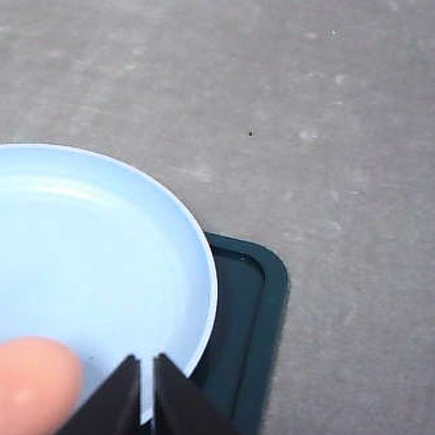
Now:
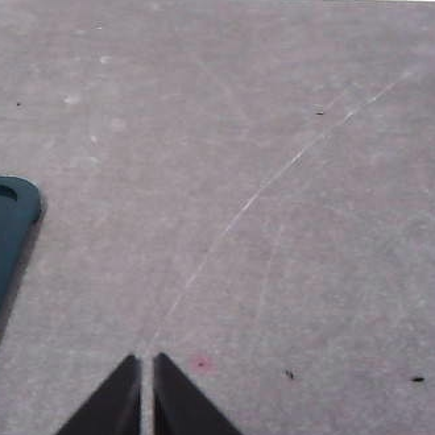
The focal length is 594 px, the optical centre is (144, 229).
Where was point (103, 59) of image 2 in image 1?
[339, 80]
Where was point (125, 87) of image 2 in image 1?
[367, 125]
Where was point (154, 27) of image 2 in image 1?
[395, 36]
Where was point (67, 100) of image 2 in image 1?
[303, 136]
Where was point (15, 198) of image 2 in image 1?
[262, 275]
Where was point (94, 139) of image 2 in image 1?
[335, 196]
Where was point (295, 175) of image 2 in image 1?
out of view
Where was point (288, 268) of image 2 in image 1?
out of view
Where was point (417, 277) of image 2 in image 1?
out of view
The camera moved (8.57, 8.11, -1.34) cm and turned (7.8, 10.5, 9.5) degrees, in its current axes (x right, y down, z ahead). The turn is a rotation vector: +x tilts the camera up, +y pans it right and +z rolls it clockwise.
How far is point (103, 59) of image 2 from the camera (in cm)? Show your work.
In image 1: (339, 80)
Lens distortion: small
Without the rotation = (339, 80) rotated by (-7.8, -10.5, -9.5) degrees = (202, 148)
Shift in x = 202 - 103 = 99 px
Pixels from centre = 202 - 144 = 58 px
Depth = (focal length * move right - pixels from centre * move ahead) / shift = (594 * 8.57 - 58 * (-1.34)) / 99 = (5090.58 - (-77.72)) / 99 = 5168.3 / 99 = 52.2 cm
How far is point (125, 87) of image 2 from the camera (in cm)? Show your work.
In image 1: (367, 125)
Lens distortion: small
Without the rotation = (367, 125) rotated by (-7.8, -10.5, -9.5) degrees = (235, 185)
Shift in x = 235 - 125 = 110 px
Pixels from centre = 235 - 144 = 91 px
Depth = (focal length * move right - pixels from centre * move ahead) / shift = (594 * 8.57 - 91 * (-1.34)) / 110 = (5090.58 - (-121.94)) / 110 = 5212.52 / 110 = 47.4 cm
